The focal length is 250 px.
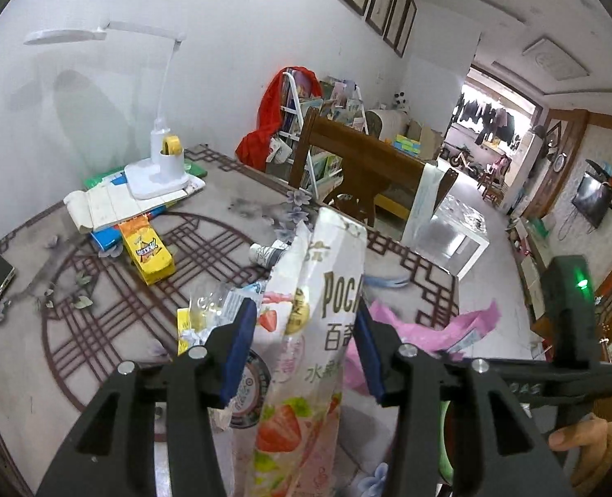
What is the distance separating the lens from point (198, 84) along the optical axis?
627 mm

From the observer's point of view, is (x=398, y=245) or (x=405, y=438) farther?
(x=398, y=245)

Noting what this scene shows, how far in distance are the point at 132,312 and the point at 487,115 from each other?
6042 millimetres

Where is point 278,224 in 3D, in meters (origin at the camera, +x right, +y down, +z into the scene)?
(-0.058, -0.051, 0.532)

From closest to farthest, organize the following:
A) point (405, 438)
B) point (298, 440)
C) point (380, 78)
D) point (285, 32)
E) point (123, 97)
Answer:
1. point (405, 438)
2. point (298, 440)
3. point (123, 97)
4. point (285, 32)
5. point (380, 78)

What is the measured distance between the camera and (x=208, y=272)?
39.4cm

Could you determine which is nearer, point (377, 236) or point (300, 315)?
point (300, 315)

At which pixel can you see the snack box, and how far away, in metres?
(310, 351), 0.093 metres

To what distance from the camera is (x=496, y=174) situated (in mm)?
3794

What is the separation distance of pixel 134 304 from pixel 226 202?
316 millimetres

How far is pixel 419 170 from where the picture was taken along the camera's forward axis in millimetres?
532

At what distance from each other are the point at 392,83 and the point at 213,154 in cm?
273.1

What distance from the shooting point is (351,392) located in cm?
29.6

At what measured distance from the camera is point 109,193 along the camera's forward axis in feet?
1.422

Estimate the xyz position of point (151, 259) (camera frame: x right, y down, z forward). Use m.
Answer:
(-0.239, 0.019, 0.341)

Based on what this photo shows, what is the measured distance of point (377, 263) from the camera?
0.509 metres

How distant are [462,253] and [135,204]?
2.485m

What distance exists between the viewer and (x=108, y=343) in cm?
25.0
